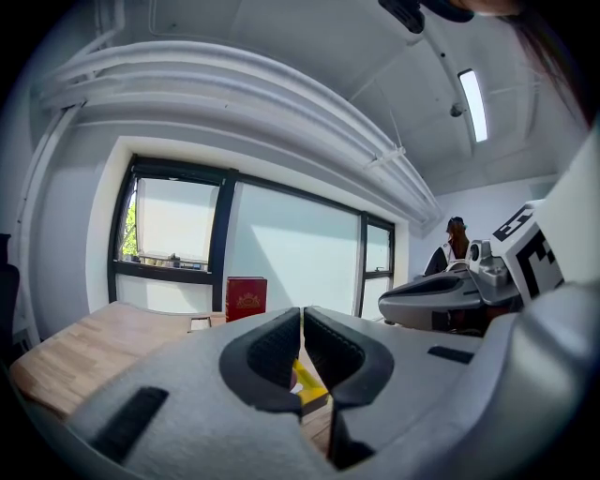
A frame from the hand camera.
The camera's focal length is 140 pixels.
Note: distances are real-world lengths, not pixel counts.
The vector from pixel (419, 217) to pixel (239, 222) has a length of 320.1 cm.
Judging by eye, pixel (239, 222) is 116.1 cm from the camera.
distance from pixel (308, 257) to pixel (368, 305) is roughly 129.8 cm
Pixel (309, 136) has a depth from the camera of 94.2 cm.
As for pixel (308, 257) and pixel (223, 265), the farther away is pixel (308, 257).
From pixel (223, 265) to pixel (185, 156) it is 92.9 cm.
Pixel (185, 156) has a depth from the camera of 82.9 cm.
The camera sees pixel (368, 305) at a depth of 188.6 cm.
